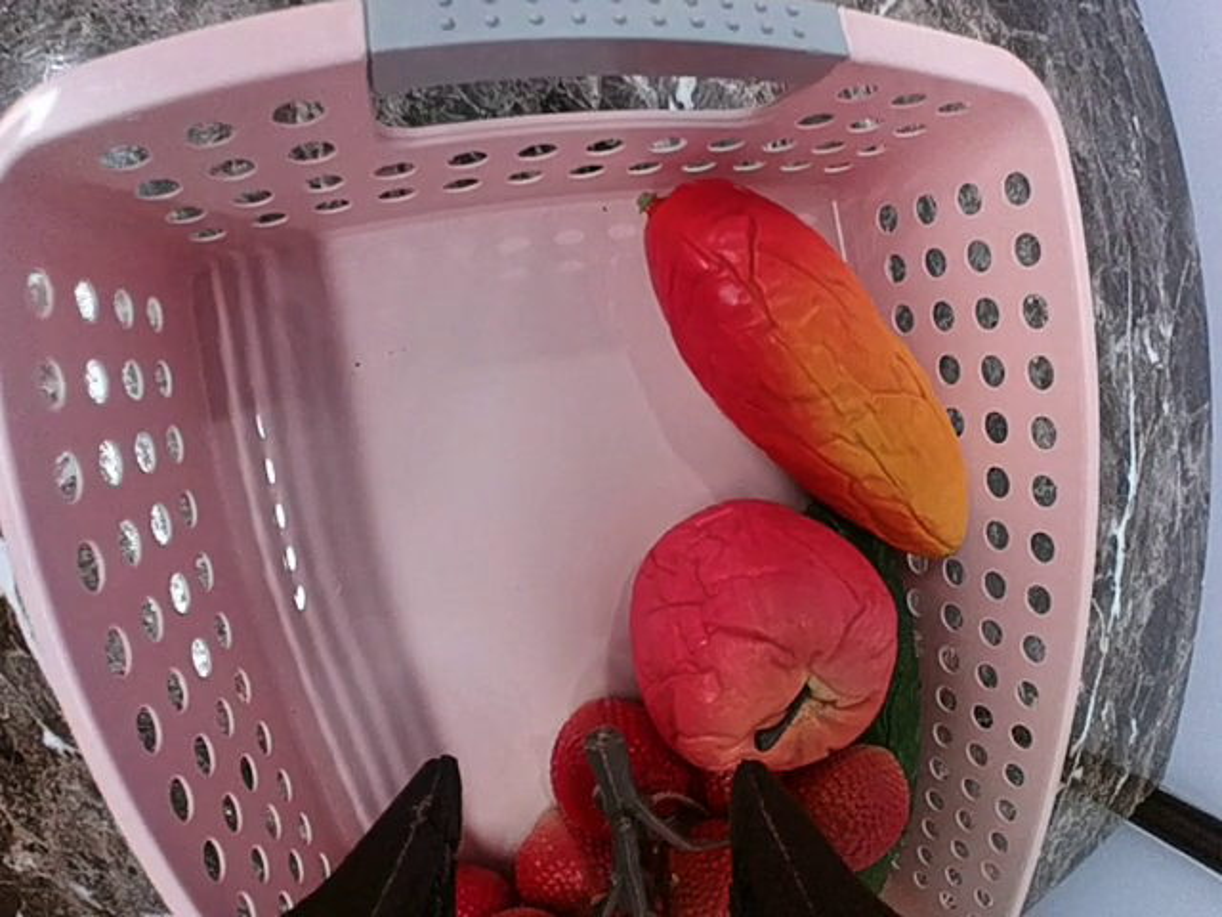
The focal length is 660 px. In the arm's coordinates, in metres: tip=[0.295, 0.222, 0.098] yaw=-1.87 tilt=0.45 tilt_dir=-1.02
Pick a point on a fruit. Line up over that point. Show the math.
Fruit: at (778, 329)
Spot straight below the gripper: (503, 619)
Error right in the image ≈ 0.052 m
Error up in the image ≈ 0.075 m
Image right, in the arm's axes = (cos(yaw), sin(yaw)) = (cos(-1.87), sin(-1.87)) = (-0.295, -0.956)
Image up, in the arm's axes = (-sin(yaw), cos(yaw)) = (0.956, -0.295)
Move = error right × image right + error up × image up = 0.052 × (-0.295, -0.956) + 0.075 × (0.956, -0.295) = (0.056, -0.072) m
Target = tip + move = (0.295, 0.222) + (0.056, -0.072) = (0.351, 0.150) m
Length of the move = √(0.056² + (-0.072)²) = 0.091 m
Lined up before the move (within 0.02 m)? 0.091 ≥ 0.02, so no
